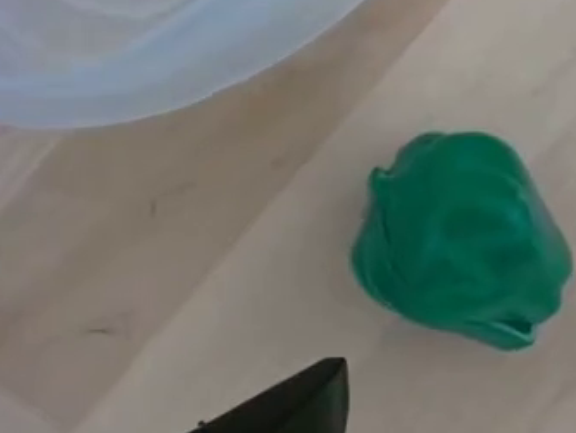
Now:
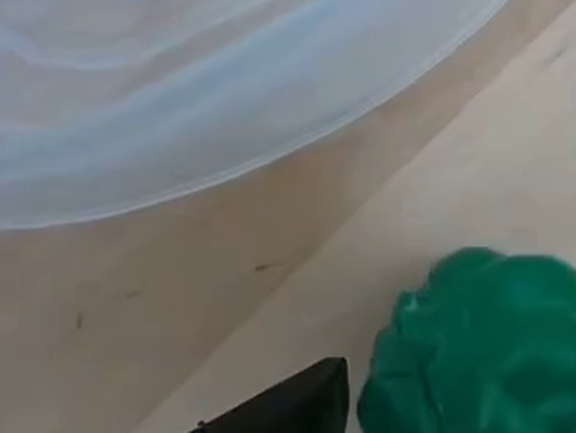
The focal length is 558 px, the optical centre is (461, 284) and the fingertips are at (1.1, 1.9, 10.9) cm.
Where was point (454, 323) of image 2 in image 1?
[405, 184]
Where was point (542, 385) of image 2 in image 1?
[472, 224]
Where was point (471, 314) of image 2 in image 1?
[419, 177]
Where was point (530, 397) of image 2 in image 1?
[462, 233]
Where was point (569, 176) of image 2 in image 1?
[527, 72]
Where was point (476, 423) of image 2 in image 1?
[421, 252]
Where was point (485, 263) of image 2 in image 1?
[434, 140]
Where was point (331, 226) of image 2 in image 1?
[333, 124]
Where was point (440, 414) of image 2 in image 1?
[394, 247]
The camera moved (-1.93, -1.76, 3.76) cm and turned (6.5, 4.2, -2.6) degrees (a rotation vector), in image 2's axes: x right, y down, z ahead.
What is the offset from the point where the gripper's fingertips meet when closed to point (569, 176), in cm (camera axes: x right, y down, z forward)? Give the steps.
In image 1: (527, 72)
Lens distortion: small
With the camera's turn undone = (527, 72) rotated by (-6.5, -4.2, 2.6) degrees = (492, 145)
Shift in x = 492 - 569 = -77 px
Pixels from centre = 492 - 461 = 31 px
Depth = (focal length · move right - pixels from centre · move ahead) / shift = (558 · (-1.93) - 31 · 3.76) / (-77) = (-1076.94 - 116.56) / (-77) = -1193.5 / (-77) = 15.5 cm
Right of the camera = (x - centre x) · depth / focal length = (569 - 461) · 15.5 / 558 = 3.0 cm
Down from the camera = (y - centre y) · depth / focal length = (176 - 284) · 15.5 / 558 = -3.0 cm
From the fingertips = (right, down, depth) - fingertips = (3.0, -3.0, 15.5) - (1.1, 1.9, 10.9) = (1.9, -4.9, 4.6) cm
If I closed now, would that point be between the fingertips? no
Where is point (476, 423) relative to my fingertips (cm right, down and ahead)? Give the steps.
In image 1: (421, 252)
Lens distortion: small
With the camera's turn undone = (421, 252) rotated by (-6.5, -4.2, 2.6) degrees = (380, 313)
Shift in y = 313 - 423 = -110 px
Pixels from centre = 313 - 284 = 29 px
Depth = (focal length · move down - pixels from centre · move ahead) / shift = (558 · (-1.76) - 29 · 3.76) / (-110) = (-982.08 - 109.04) / (-110) = -1091.12 / (-110) = 9.9 cm
Right of the camera = (x - centre x) · depth / focal length = (476 - 461) · 9.9 / 558 = 0.3 cm
Down from the camera = (y - centre y) · depth / focal length = (423 - 284) · 9.9 / 558 = 2.5 cm
From the fingertips = (right, down, depth) - fingertips = (0.3, 2.5, 9.9) - (1.1, 1.9, 10.9) = (-0.8, 0.6, -1.0) cm
If I closed now, would that point be between the fingertips? yes
